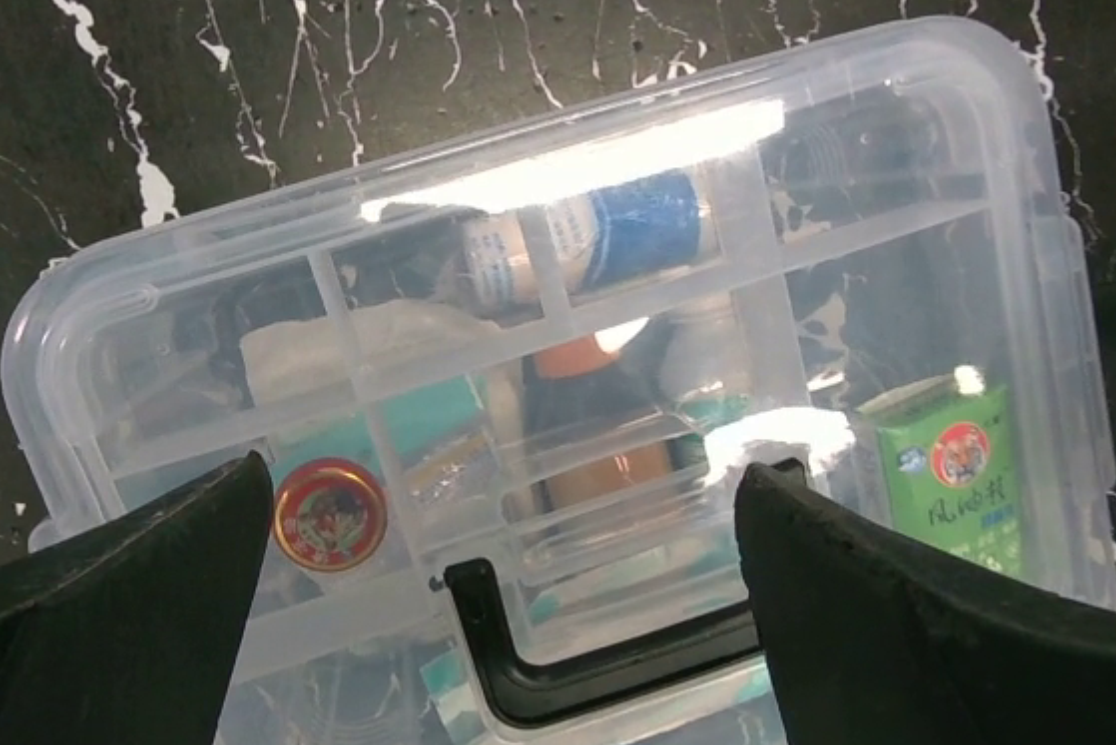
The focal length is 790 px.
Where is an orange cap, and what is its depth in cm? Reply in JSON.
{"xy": [577, 356], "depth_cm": 16.0}
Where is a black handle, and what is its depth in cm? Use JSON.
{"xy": [530, 696], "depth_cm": 16.7}
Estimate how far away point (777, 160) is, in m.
0.154
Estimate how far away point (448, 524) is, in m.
0.162
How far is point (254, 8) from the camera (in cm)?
25.6
